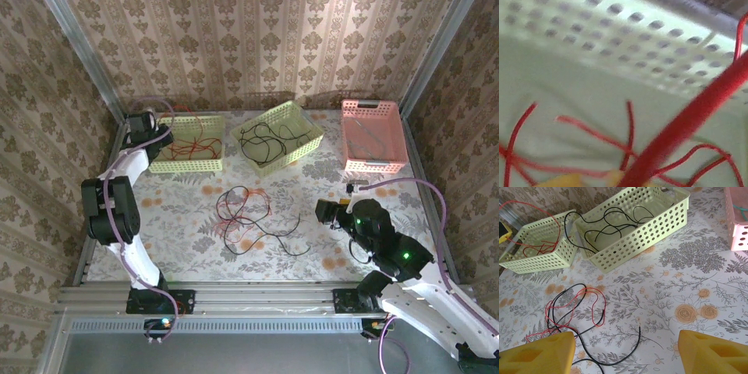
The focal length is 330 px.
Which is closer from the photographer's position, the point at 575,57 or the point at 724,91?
the point at 724,91

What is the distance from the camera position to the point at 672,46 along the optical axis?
0.762 ft

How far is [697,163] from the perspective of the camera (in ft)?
0.90

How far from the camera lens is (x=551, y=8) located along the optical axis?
20.6 centimetres

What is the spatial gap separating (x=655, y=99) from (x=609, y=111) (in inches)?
1.73

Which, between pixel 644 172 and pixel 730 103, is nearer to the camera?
pixel 644 172

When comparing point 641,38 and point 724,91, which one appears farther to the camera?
point 641,38

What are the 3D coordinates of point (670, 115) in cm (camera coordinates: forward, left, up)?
(27.6, -3.8, -1.7)

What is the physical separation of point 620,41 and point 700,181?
12.7cm

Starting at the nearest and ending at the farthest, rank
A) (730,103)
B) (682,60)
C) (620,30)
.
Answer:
(620,30), (682,60), (730,103)

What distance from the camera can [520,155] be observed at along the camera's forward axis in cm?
21.3

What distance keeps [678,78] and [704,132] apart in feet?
0.18

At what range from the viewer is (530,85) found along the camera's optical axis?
0.756 ft

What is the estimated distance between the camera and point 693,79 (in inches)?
10.53

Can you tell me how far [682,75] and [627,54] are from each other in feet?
0.16

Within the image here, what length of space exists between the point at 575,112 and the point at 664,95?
81 millimetres

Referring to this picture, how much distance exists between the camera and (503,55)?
228mm

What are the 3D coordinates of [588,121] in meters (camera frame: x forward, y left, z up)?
(0.242, 0.026, -0.020)

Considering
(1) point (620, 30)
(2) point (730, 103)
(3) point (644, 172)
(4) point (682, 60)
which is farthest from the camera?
(2) point (730, 103)

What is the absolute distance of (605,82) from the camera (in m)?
0.26

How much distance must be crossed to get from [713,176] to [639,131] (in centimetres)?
7.2

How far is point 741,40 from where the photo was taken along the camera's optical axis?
0.742ft

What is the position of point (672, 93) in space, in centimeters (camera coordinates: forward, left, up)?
(28.3, -4.0, 0.0)
